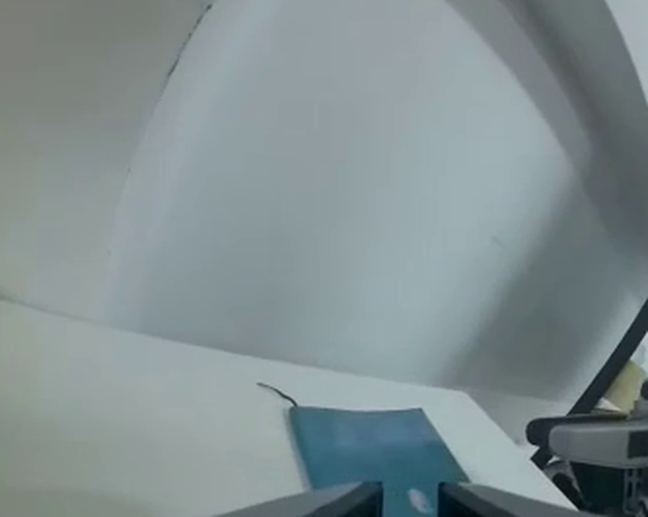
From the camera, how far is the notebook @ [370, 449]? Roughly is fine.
0.21 m.

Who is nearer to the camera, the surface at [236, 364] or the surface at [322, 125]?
The surface at [236, 364].

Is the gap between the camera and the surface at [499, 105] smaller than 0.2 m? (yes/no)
No.

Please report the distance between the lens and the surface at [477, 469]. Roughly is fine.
0.23 m.

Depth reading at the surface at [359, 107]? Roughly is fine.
0.43 m.

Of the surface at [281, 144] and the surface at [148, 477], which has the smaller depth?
The surface at [148, 477].

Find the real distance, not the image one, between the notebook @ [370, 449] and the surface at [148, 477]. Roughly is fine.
0.17 m.

